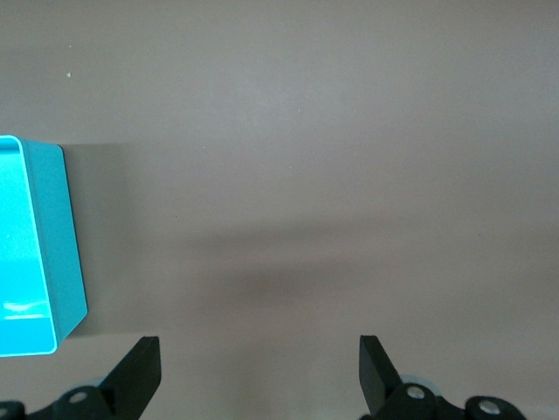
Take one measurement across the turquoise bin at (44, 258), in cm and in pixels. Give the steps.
Actual size ≈ 31.7 cm
Edges: (43, 143), (43, 353)
Apparent size = 353 - 143 = 210 px
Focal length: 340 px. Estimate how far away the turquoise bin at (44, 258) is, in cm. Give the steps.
Depth = focal length * actual size / apparent size = 340 * 31.7 / 210 = 51.3 cm
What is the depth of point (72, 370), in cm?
62.2
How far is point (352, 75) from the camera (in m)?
0.522
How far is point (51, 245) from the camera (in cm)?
49.8
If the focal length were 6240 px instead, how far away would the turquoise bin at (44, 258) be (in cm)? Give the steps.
Depth = focal length * actual size / apparent size = 6240 * 31.7 / 210 = 941.9 cm
